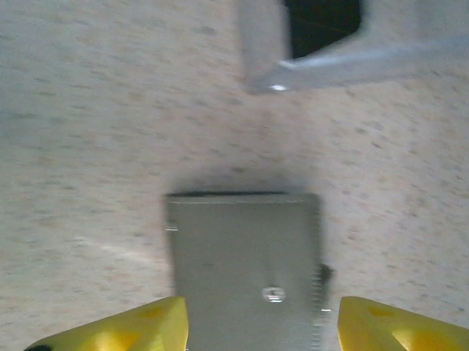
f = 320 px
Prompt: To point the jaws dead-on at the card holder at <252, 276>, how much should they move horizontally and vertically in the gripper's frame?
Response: 0.005 m left and 0.038 m down

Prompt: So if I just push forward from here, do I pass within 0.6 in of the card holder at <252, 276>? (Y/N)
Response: N

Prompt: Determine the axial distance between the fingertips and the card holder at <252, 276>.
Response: 0.059 m

